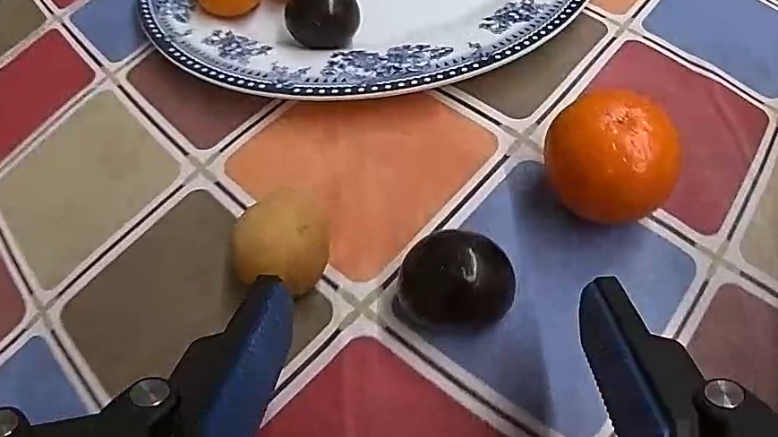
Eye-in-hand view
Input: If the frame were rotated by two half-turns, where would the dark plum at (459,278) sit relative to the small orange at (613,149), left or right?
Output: left
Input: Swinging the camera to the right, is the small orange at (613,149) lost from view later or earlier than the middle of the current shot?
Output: later
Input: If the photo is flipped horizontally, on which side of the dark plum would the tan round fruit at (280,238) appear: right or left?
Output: right
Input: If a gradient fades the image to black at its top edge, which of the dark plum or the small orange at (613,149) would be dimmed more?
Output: the small orange
